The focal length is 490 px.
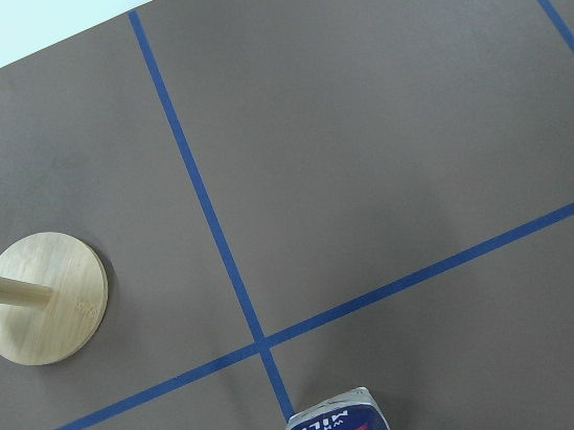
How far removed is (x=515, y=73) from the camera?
0.484 meters

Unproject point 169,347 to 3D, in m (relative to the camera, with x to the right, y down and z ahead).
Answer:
(-0.109, 0.123, 0.452)

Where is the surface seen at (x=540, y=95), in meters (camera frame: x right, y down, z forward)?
(0.247, -0.117, 0.476)

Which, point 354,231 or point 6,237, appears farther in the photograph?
point 6,237

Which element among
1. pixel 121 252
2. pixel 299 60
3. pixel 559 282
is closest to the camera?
pixel 559 282

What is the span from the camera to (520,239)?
44.3 centimetres

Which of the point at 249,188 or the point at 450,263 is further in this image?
the point at 249,188

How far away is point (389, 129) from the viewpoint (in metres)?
0.483

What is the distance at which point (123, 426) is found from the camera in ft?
1.439

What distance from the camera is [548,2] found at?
1.640ft

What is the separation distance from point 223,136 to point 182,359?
8.81 inches

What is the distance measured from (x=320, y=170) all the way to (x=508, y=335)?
22.6 cm

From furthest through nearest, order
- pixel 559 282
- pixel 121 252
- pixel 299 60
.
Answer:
pixel 299 60 → pixel 121 252 → pixel 559 282

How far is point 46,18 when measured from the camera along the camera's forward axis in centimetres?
57.4

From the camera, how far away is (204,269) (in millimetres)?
467

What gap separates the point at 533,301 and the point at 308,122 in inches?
10.52

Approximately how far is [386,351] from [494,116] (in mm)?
249

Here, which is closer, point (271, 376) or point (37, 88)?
point (271, 376)

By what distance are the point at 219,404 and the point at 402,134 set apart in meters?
0.308

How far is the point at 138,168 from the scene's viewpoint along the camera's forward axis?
1.645 ft

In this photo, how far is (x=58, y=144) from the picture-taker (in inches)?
20.42

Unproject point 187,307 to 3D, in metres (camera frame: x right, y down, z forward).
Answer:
(-0.094, 0.088, 0.460)

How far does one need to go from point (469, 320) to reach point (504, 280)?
0.049 metres
